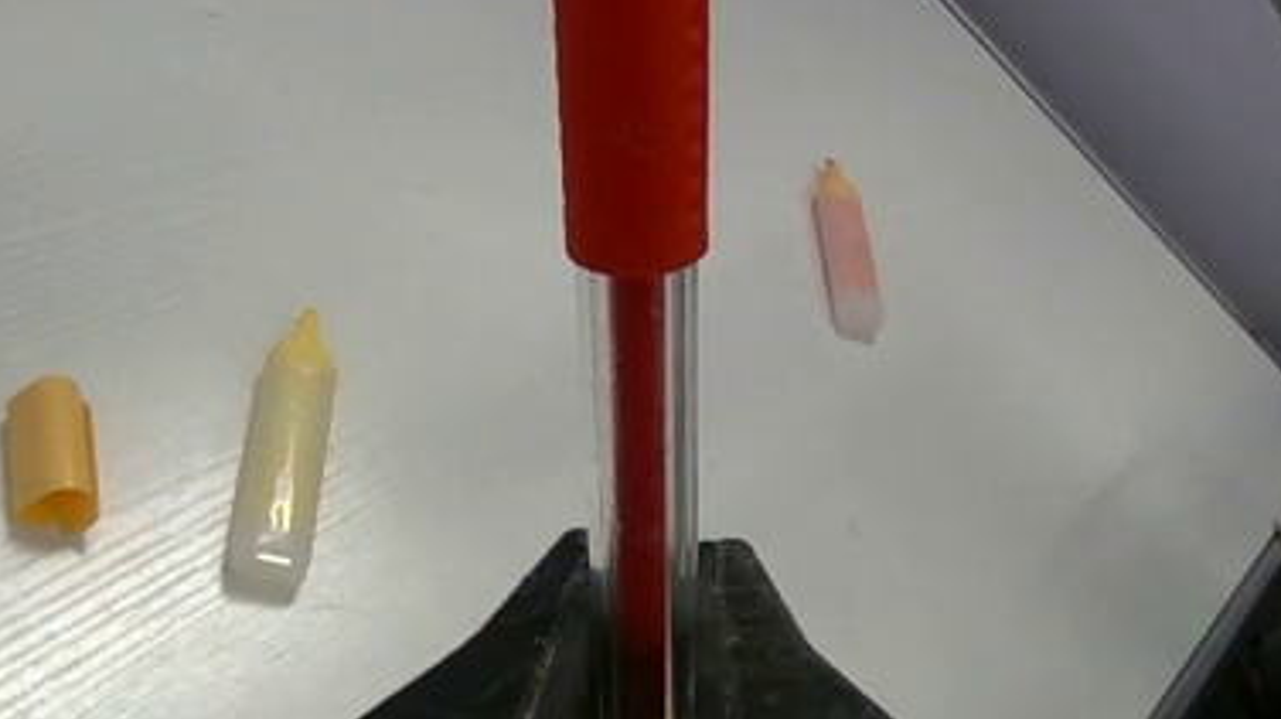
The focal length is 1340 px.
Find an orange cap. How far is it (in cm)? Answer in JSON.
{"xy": [45, 451], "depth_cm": 37.0}
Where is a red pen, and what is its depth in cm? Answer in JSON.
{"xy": [635, 90], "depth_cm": 8.5}
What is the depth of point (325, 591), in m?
0.409
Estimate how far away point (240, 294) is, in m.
0.450
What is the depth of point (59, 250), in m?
0.425
